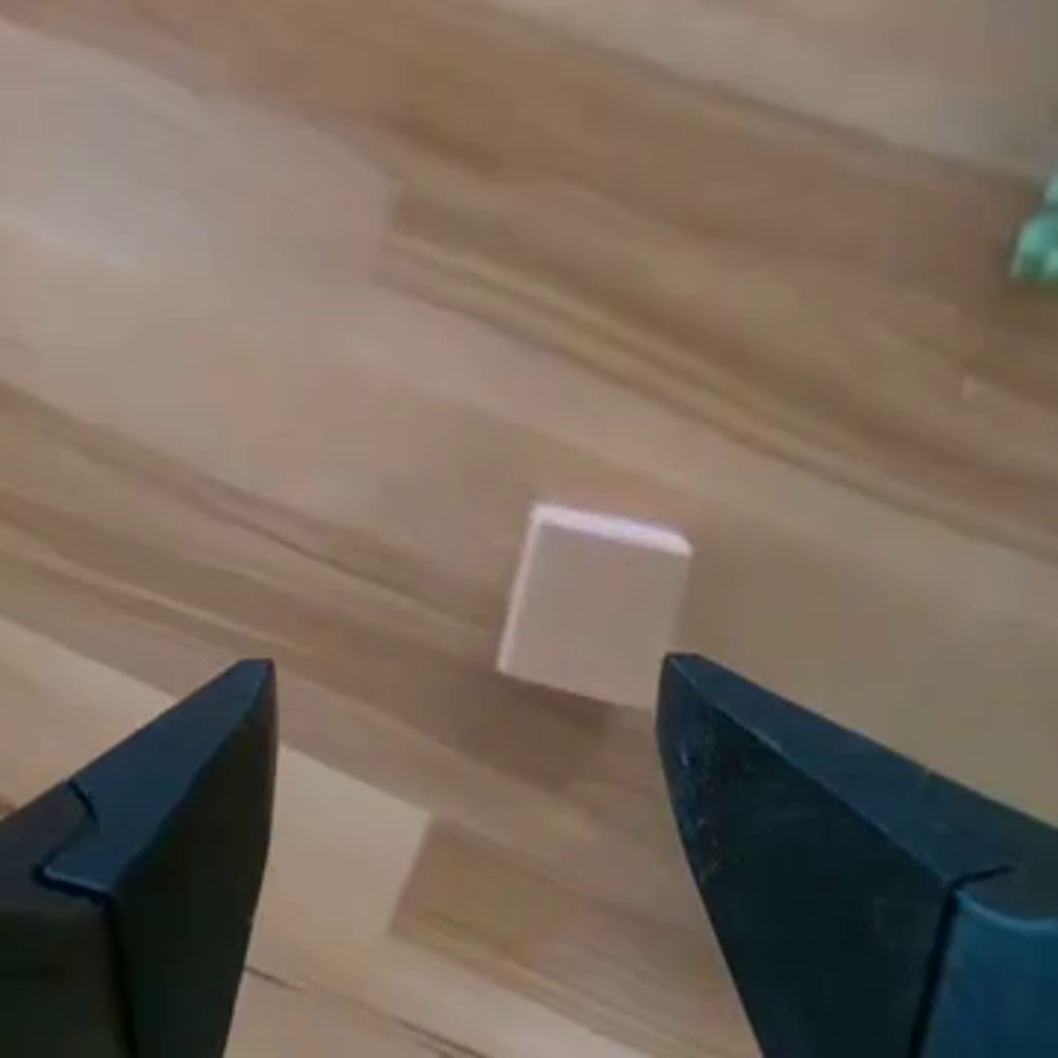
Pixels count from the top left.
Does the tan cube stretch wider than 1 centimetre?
yes

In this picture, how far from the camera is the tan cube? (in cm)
around 17.6 centimetres

